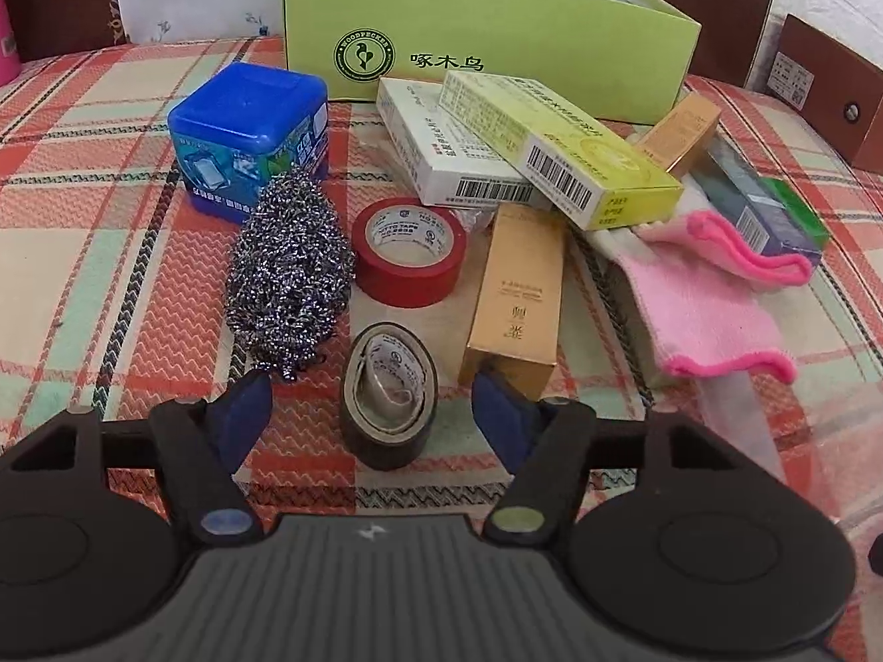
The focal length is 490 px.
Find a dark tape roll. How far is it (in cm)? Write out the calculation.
Pixel: (388, 416)
Endpoints: (340, 394), (437, 399)
Size in the image = √((437 − 340)² + (399 − 394)²) = 97 px
Physical size ≈ 2.9 cm
Depth = focal length × physical size ÷ size in the image = 490 × 2.9 ÷ 97 = 14.6 cm
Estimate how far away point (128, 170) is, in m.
0.246
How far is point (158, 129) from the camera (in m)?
0.276
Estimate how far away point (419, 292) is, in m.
0.189
